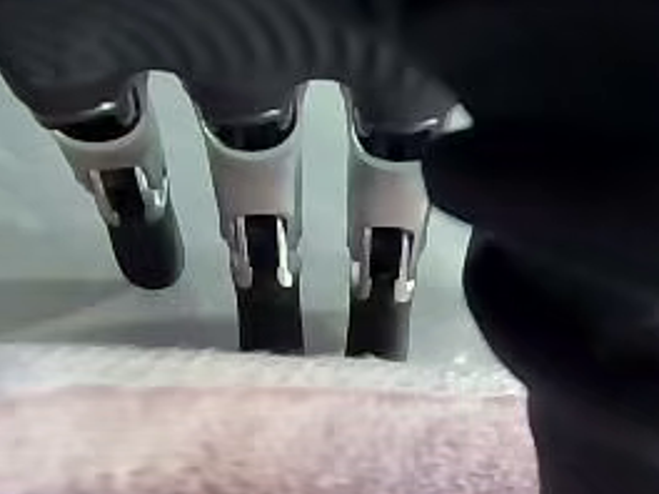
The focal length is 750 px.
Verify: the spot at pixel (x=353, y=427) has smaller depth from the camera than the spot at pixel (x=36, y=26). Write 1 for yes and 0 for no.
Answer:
0
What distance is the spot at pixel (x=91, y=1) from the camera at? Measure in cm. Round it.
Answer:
Its depth is about 9 centimeters.
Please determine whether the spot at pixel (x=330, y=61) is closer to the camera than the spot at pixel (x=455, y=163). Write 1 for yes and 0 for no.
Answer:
0
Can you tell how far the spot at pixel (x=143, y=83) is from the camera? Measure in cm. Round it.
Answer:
Somewhere near 12 centimeters.
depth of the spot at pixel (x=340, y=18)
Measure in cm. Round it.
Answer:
8 centimeters.
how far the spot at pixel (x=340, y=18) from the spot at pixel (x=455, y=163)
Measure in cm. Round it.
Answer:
Roughly 2 centimeters.
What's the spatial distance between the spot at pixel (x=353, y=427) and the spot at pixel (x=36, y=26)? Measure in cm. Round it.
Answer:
Roughly 9 centimeters.
